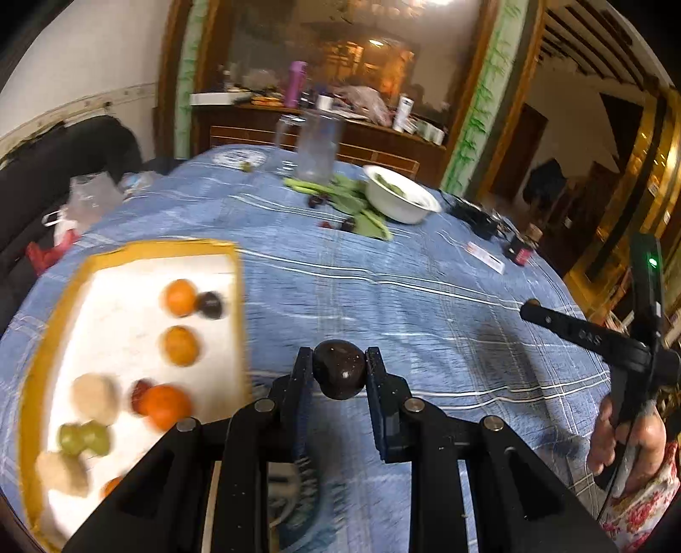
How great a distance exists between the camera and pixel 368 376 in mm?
105

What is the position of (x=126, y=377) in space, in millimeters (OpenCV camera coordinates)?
(-175, 74, 152)

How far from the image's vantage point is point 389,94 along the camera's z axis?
0.957 metres

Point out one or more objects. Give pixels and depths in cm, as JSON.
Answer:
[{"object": "tablecloth", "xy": [383, 289], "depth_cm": 30.1}, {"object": "bowl", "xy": [400, 198], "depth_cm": 38.1}, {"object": "dark fruit", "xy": [339, 369], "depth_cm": 11.0}]

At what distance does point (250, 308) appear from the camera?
9.39 inches

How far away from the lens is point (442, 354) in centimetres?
25.1

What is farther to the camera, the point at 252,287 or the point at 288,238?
the point at 288,238

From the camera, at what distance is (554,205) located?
2.320 meters

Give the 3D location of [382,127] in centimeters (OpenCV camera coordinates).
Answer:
(18.4, -67.2, 95.0)

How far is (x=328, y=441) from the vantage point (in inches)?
6.55

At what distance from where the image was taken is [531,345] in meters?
0.290

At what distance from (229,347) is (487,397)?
9.78 inches

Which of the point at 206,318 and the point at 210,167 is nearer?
the point at 206,318

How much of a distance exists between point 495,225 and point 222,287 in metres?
0.535

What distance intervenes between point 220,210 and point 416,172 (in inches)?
39.39

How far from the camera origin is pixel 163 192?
13.75 inches

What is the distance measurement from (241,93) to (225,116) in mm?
130

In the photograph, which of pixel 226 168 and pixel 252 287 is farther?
pixel 226 168
